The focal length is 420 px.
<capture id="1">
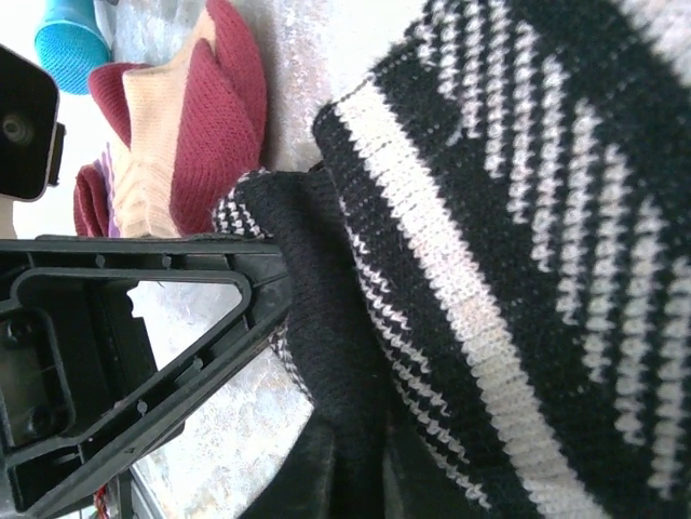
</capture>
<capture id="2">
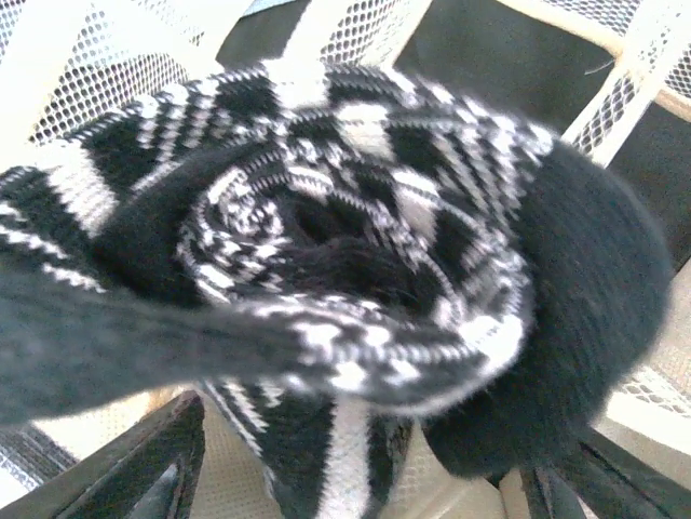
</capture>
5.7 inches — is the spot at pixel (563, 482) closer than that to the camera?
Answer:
Yep
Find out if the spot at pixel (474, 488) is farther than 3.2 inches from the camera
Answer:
Yep
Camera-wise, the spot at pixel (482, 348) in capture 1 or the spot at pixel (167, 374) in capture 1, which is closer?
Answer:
The spot at pixel (482, 348) in capture 1
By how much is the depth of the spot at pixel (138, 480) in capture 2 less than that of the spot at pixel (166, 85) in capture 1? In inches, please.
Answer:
5.0 inches
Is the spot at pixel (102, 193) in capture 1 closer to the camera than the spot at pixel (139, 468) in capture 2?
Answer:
Nope
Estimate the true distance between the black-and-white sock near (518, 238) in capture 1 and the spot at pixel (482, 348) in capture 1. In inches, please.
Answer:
Approx. 0.8 inches
